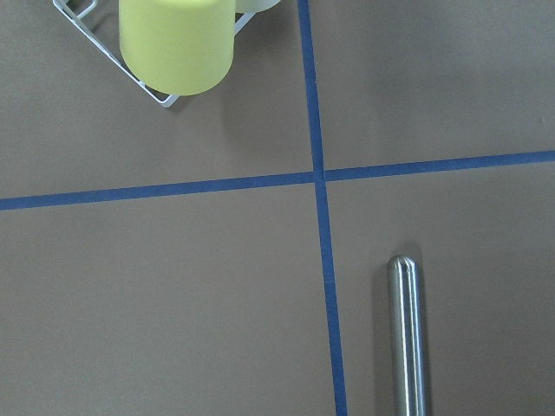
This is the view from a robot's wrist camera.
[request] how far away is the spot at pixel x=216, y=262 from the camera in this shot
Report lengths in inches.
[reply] 13.8 inches
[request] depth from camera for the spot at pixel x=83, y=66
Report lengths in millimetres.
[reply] 351 millimetres
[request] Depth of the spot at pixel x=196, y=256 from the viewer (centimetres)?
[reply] 34.9 centimetres
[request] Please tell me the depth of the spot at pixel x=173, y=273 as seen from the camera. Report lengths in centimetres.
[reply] 34.9 centimetres
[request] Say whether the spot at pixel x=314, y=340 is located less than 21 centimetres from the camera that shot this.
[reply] No
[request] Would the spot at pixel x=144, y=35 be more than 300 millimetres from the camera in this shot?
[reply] No
